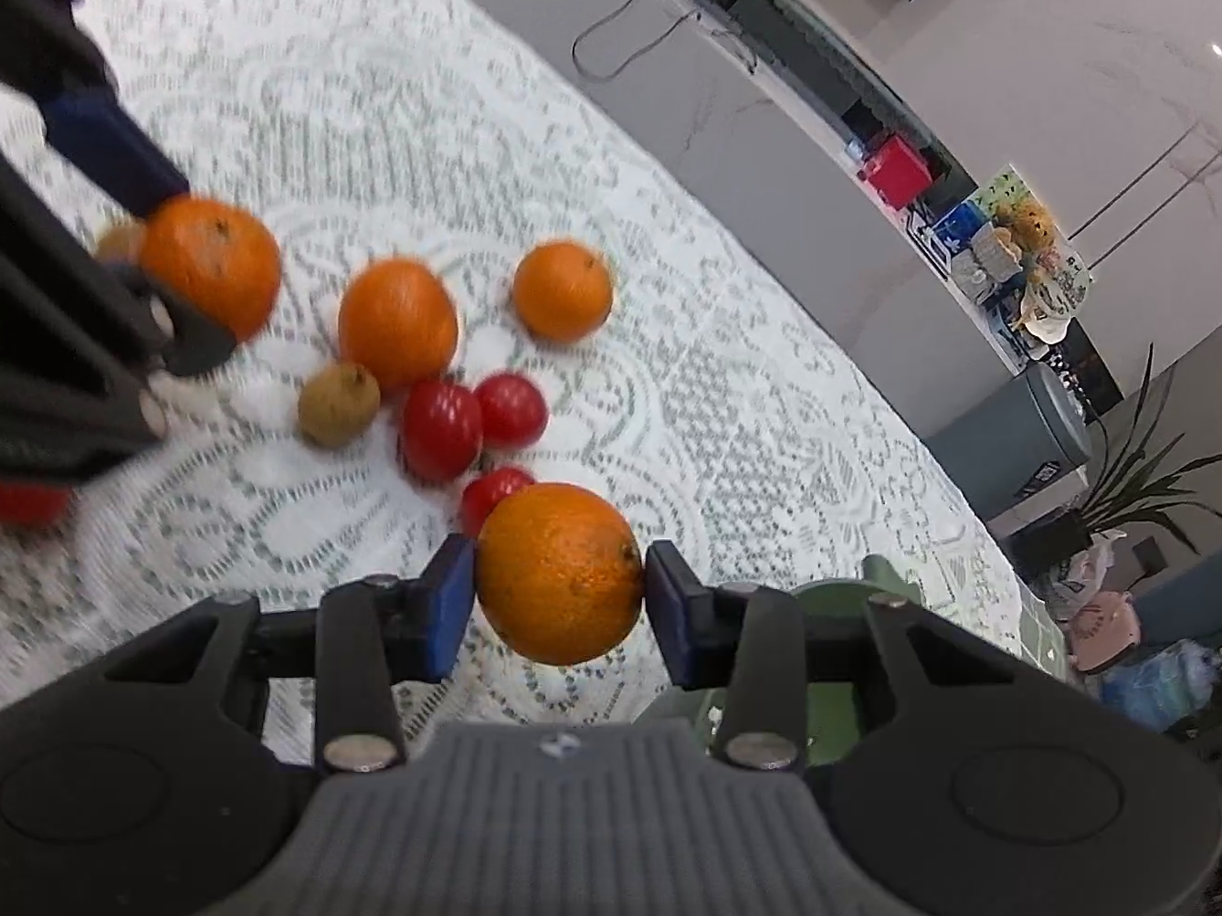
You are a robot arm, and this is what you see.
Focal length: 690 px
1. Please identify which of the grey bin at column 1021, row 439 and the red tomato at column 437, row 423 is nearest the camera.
That would be the red tomato.
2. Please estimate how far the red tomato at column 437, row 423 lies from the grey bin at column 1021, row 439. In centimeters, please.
Around 138.0cm, point to point.
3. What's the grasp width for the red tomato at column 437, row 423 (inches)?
roughly 1.1in
